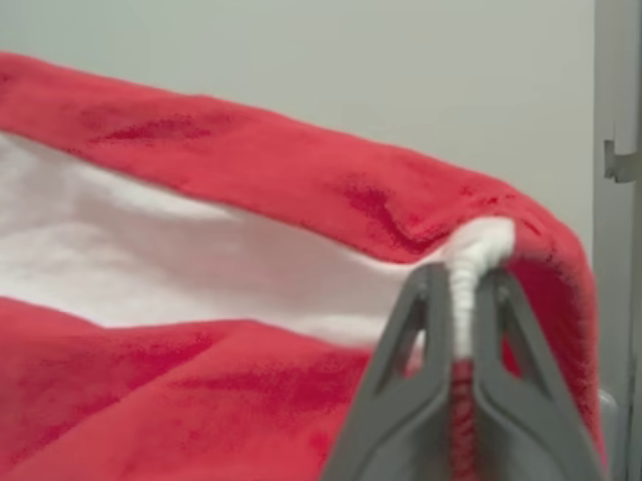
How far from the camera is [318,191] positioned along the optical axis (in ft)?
0.44

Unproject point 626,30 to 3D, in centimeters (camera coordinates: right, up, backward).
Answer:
(24.7, 17.1, -55.3)

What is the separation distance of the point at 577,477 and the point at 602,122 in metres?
0.58

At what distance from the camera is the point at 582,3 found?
1.851 ft

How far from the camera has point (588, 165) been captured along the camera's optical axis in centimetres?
61.5

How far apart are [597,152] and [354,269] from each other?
536mm

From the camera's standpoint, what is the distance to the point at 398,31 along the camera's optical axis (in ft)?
2.24

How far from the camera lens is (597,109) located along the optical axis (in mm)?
592

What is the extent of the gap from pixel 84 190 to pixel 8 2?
101.3cm

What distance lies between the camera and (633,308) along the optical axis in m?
0.65

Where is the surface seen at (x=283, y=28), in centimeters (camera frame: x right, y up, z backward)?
(-3.7, 22.2, -76.9)

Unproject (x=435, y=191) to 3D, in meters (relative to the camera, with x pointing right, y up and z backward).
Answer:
(0.020, 0.009, -0.125)

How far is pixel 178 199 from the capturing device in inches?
5.68

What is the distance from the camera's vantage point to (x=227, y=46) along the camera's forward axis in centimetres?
82.8

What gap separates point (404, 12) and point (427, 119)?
104 millimetres

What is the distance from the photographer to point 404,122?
721mm
